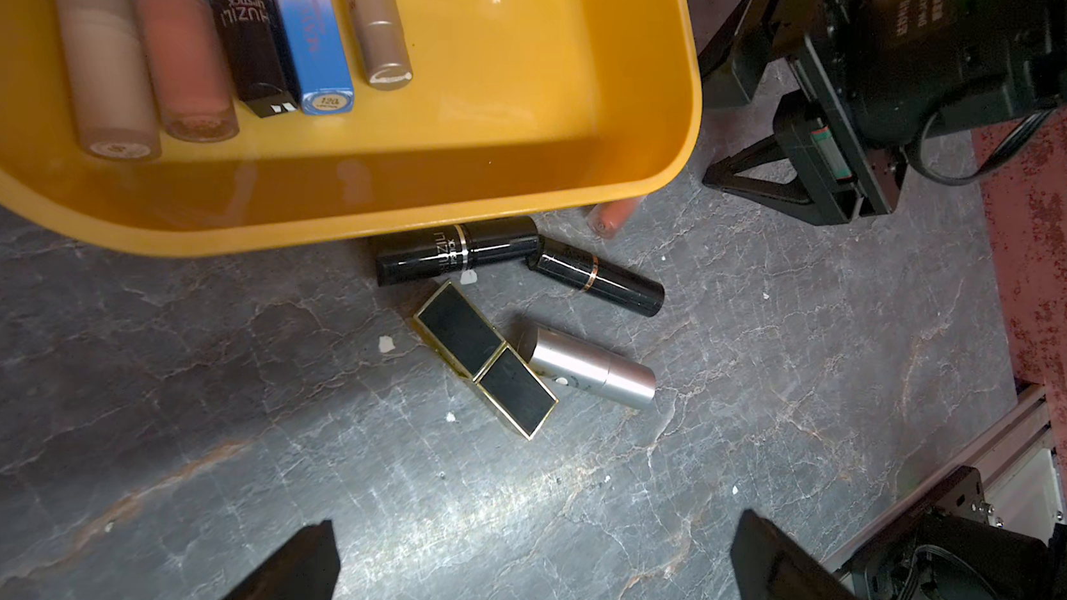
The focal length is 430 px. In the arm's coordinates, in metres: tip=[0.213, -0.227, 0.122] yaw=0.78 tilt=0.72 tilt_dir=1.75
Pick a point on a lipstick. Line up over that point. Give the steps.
Lipstick: at (576, 267)
Where the gripper would land: (423, 443)
Gap right in the picture ~ 0.069 m
Gap up in the picture ~ 0.078 m
Picture right, in the arm's axes = (cos(yaw), sin(yaw)) = (cos(0.78), sin(0.78)) = (0.711, 0.703)
Picture up, in the arm's axes = (-sin(yaw), cos(yaw)) = (-0.703, 0.711)
Move = gap right * picture right + gap up * picture up = 0.069 * (0.711, 0.703) + 0.078 * (-0.703, 0.711) = (-0.006, 0.104) m
New position = tip + move = (0.213, -0.227) + (-0.006, 0.104) = (0.207, -0.123) m
Distance to move = sqrt((-0.006)**2 + 0.104**2) = 0.104 m
Already lined up (within 0.02 m)? 0.104 >= 0.02, so no
